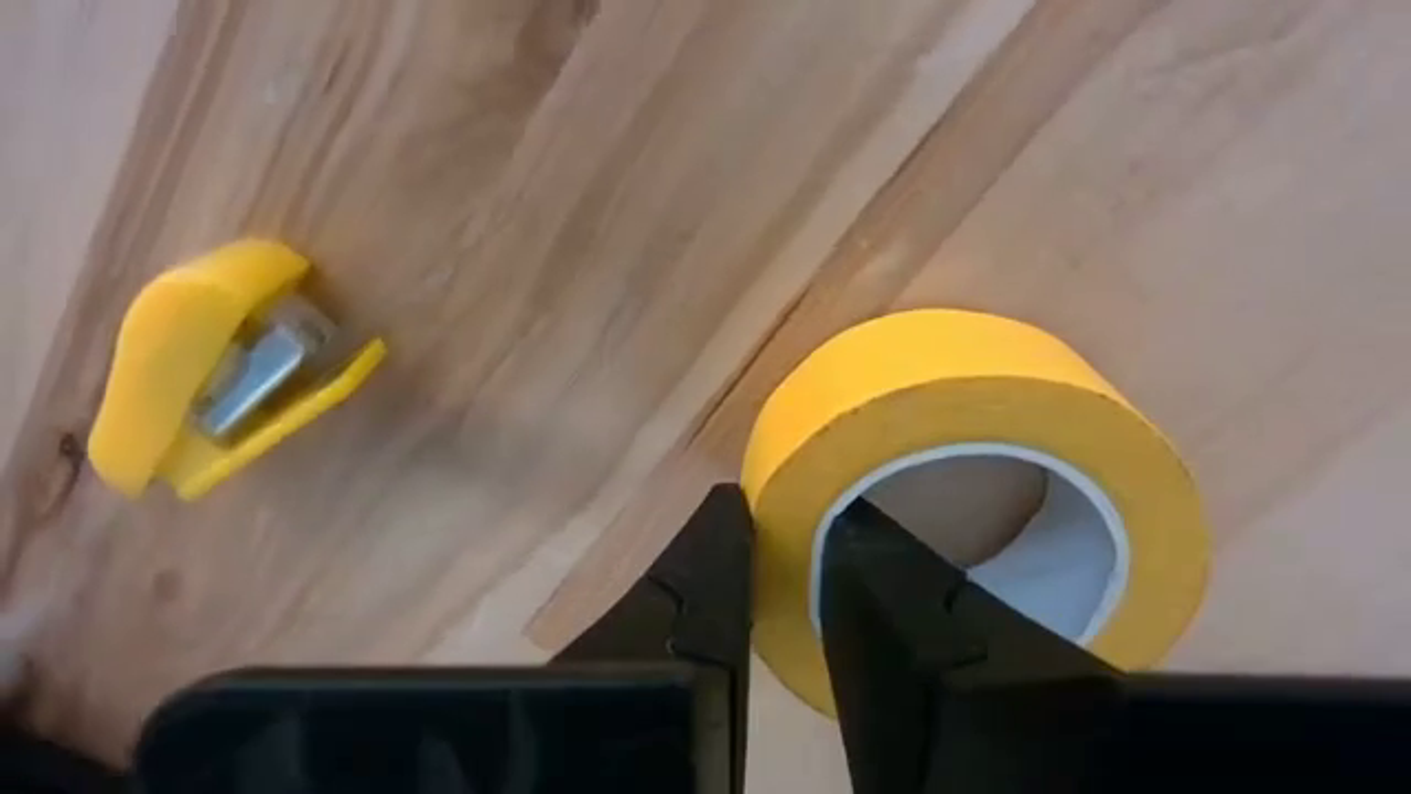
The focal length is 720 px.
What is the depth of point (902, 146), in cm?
10.7
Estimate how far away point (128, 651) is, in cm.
13.9
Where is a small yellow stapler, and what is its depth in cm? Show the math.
Pixel: (210, 362)
Edges: (154, 277), (268, 448)
Size in the image = √((268 − 154)² + (448 − 277)²) = 206 px
Actual size ≈ 2.8 cm
Depth = focal length × actual size ÷ size in the image = 720 × 2.8 ÷ 206 = 9.8 cm
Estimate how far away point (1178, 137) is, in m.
0.109
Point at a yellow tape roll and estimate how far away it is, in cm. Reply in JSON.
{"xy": [984, 508], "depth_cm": 11.6}
